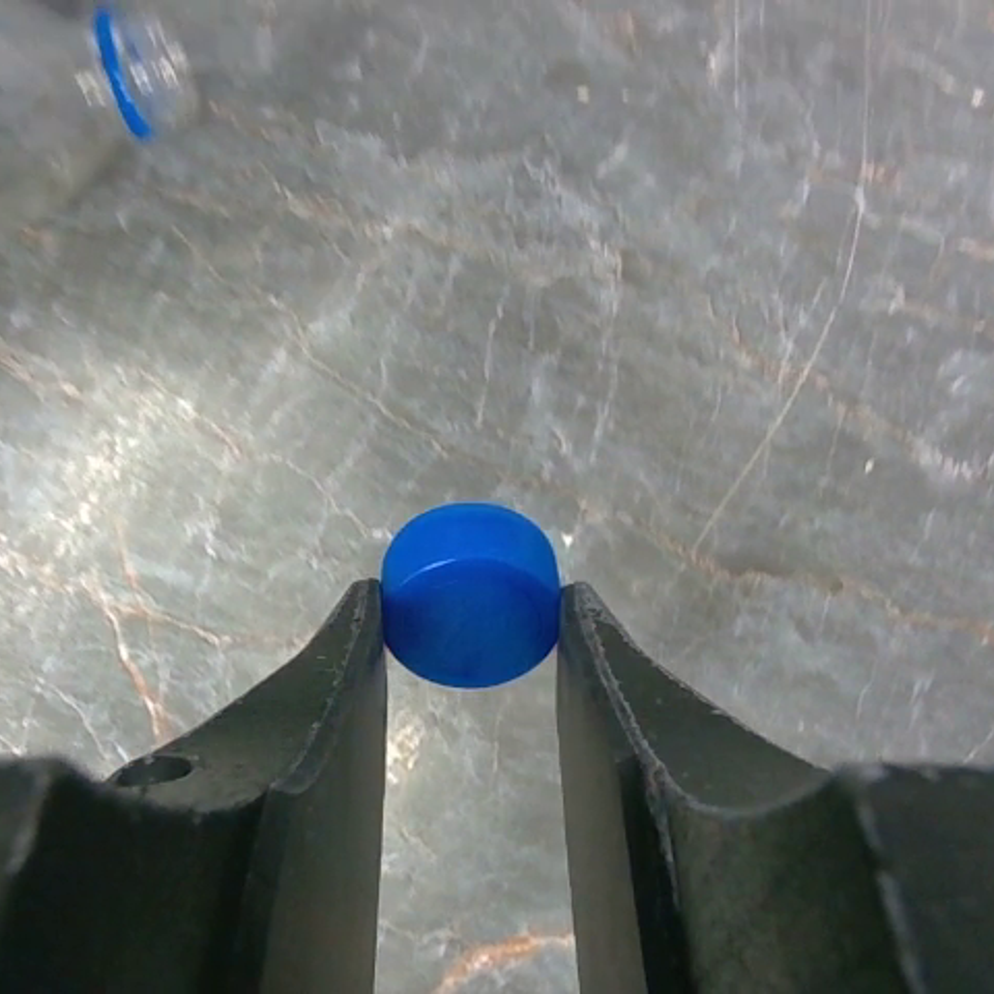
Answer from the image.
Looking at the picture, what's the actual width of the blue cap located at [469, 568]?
Somewhere near 2.7 cm.
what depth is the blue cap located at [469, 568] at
Around 13.4 cm.
